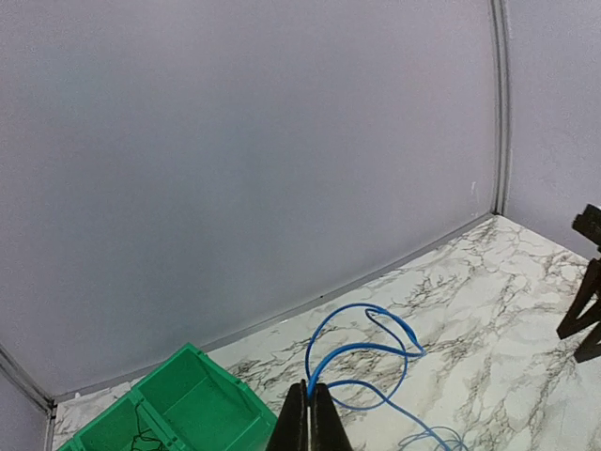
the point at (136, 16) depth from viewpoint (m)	0.309
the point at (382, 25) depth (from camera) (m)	0.448
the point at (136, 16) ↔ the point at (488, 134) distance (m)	0.744
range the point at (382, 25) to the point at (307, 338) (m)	0.549
